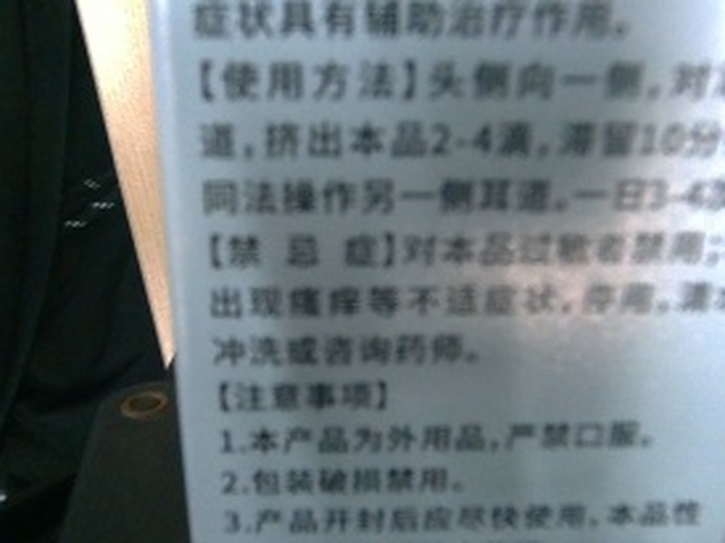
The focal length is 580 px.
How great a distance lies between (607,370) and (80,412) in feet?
0.814

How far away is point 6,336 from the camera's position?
0.216 meters

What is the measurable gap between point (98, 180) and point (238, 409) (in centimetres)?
19.6

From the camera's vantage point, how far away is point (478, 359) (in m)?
0.049

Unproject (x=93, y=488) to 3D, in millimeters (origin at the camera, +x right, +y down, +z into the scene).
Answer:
(-32, 26, 65)

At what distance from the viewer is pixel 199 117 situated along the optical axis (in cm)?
4.2

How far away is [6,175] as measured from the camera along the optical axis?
0.189 metres

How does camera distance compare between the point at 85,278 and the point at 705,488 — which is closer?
the point at 705,488

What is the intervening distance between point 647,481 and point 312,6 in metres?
0.049

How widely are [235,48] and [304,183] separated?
0.036 feet

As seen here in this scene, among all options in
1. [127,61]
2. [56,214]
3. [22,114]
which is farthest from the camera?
[56,214]

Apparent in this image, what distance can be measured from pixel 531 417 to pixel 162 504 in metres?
0.042

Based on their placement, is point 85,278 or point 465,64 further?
point 85,278

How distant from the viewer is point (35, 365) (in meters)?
0.232

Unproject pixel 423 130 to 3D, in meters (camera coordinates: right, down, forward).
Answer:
(0.004, -0.011, 0.044)

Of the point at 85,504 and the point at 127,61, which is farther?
the point at 127,61

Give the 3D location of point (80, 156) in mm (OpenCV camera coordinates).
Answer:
(-106, -43, 209)

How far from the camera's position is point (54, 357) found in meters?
0.233

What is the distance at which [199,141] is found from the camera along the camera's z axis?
43 mm

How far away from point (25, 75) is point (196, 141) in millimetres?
181

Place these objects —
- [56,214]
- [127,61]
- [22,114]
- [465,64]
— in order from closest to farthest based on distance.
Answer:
[465,64], [127,61], [22,114], [56,214]

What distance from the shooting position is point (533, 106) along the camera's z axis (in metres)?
0.044

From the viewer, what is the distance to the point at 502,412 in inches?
1.98
